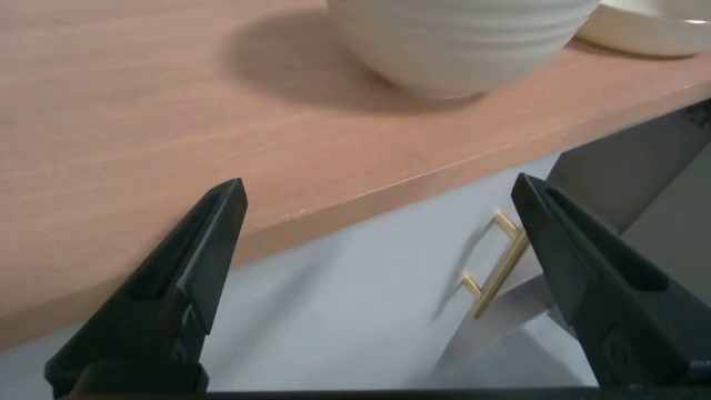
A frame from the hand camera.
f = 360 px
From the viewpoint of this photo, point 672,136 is 0.514 meters away.
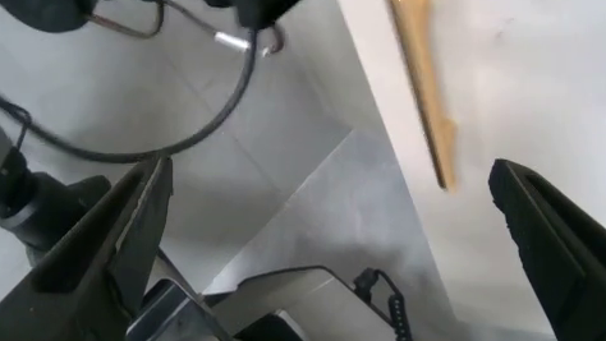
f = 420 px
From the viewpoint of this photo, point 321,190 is 1.031 meters away.
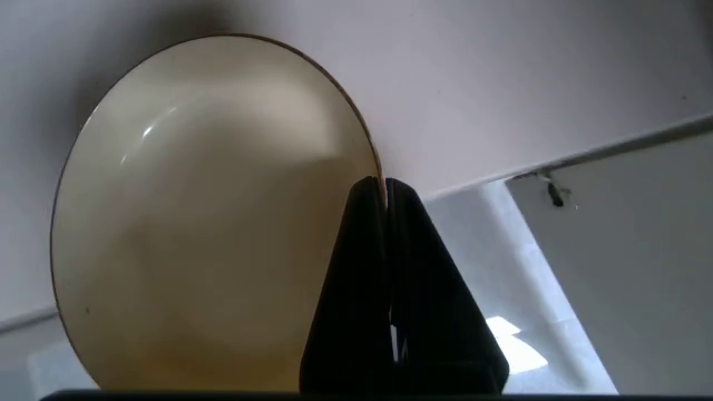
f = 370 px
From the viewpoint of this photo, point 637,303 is 0.314 meters away.
